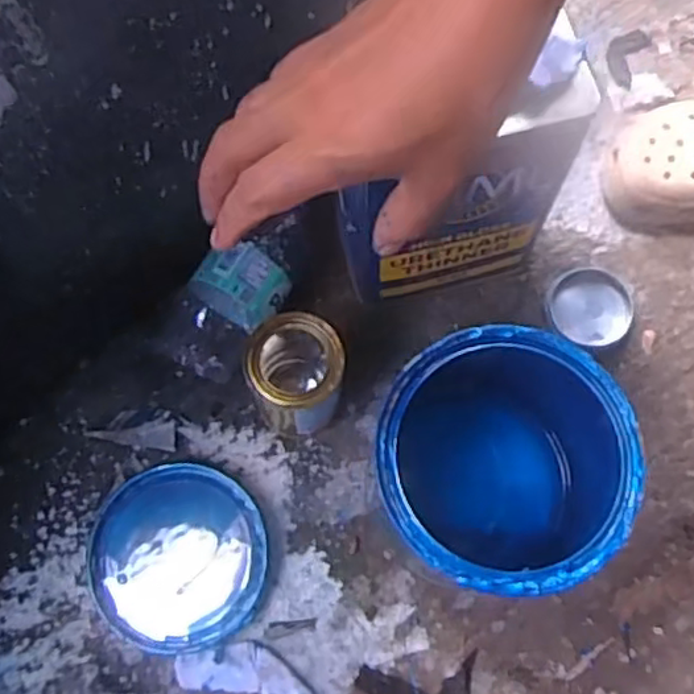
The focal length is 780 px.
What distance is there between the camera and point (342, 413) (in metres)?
0.69

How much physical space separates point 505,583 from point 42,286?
14.45 inches

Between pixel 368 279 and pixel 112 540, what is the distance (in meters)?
0.31

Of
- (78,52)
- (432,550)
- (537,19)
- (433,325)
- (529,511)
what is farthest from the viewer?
(433,325)

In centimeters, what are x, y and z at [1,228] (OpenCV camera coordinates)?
(-20.7, -7.1, 46.6)

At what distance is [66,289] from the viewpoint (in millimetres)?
572

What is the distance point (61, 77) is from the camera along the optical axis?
0.41 metres

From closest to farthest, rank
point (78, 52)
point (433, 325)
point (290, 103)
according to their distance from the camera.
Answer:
point (290, 103)
point (78, 52)
point (433, 325)

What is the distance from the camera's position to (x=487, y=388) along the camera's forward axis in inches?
27.26

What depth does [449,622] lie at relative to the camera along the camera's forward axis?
2.114 feet

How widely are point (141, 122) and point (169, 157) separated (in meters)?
0.06

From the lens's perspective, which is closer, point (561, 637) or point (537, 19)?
point (537, 19)

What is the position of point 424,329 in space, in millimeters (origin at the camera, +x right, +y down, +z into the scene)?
(71, -17, 720)

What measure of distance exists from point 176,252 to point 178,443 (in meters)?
0.17

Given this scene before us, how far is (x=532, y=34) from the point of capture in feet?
0.92

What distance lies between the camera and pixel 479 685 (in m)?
0.63

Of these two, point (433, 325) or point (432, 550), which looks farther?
point (433, 325)

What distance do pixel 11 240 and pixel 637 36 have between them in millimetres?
651

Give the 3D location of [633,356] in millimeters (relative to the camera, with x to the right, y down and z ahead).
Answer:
(258, 9, 707)

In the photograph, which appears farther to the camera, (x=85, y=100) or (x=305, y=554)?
(x=305, y=554)

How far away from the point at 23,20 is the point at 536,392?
48.9cm

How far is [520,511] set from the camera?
0.63m

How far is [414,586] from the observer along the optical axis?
64.9cm
